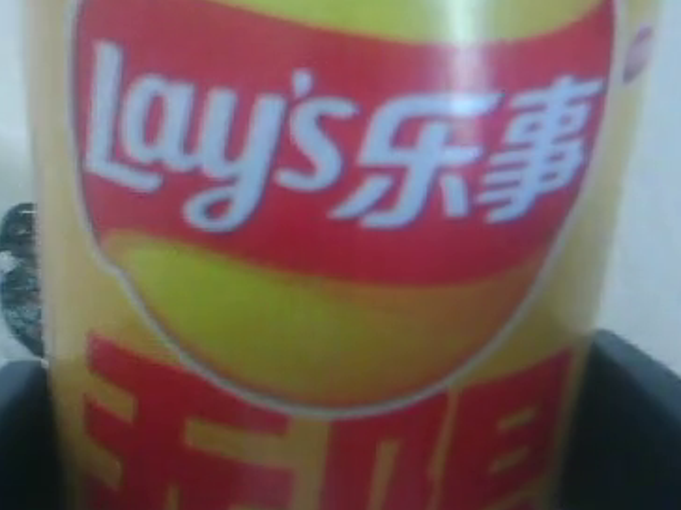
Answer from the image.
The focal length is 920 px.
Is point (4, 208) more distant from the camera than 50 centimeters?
no
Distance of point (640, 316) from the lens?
approximately 33.6 centimeters
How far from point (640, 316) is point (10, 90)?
approximately 35.2 centimeters
